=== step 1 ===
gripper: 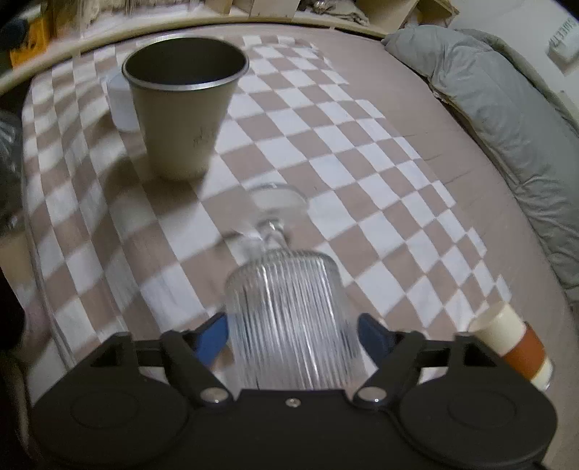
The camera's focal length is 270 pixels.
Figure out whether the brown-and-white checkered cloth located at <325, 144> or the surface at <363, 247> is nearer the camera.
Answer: the surface at <363, 247>
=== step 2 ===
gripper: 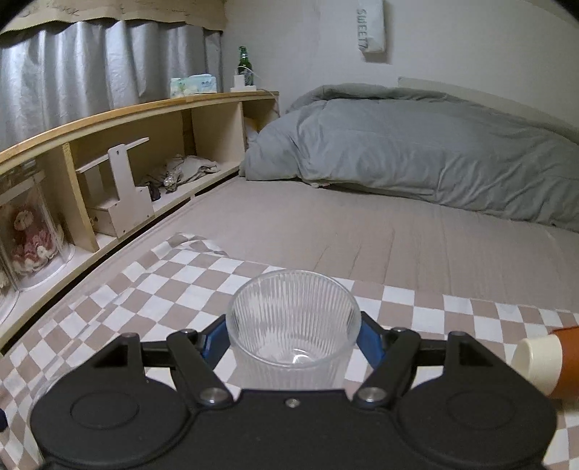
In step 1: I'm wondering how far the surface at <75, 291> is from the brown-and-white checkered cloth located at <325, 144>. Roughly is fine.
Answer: 28 cm
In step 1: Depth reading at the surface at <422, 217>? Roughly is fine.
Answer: 28 cm
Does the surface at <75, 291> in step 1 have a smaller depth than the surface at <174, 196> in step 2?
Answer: yes
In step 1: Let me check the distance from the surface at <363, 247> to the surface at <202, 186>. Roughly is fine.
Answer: 15 cm
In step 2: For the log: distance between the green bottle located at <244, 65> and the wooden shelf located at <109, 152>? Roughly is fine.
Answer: 90 cm
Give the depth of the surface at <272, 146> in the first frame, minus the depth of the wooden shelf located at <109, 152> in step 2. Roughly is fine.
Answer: -19 cm
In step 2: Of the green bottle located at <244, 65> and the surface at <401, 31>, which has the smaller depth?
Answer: the surface at <401, 31>
